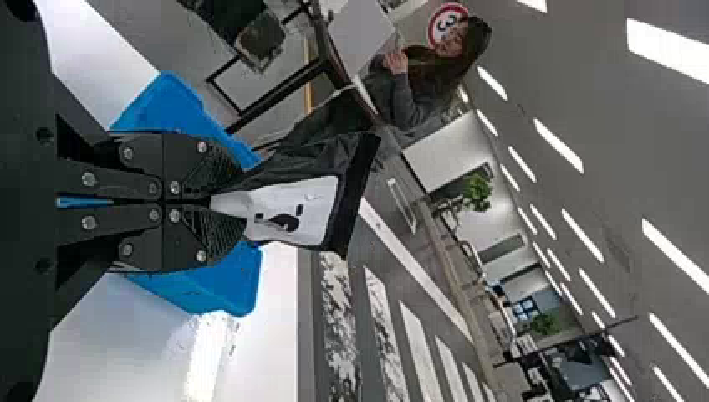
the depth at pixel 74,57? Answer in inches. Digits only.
20
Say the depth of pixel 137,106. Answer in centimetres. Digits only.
46
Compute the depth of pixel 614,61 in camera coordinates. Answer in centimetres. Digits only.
303
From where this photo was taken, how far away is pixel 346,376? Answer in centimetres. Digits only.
220
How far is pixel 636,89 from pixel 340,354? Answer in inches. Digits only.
123
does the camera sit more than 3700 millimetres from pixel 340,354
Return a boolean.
false
